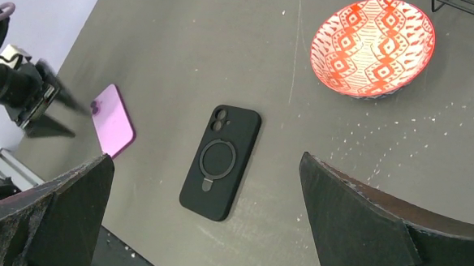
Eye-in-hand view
(1) If a pan meant to centre the purple phone went the right way but far too far, which edge of the view would the purple phone drift toward, right or left?
Solution: Right.
(2) If the purple phone were removed, would the number of items to the right of the gripper, from the camera's view, go down?
Solution: No.
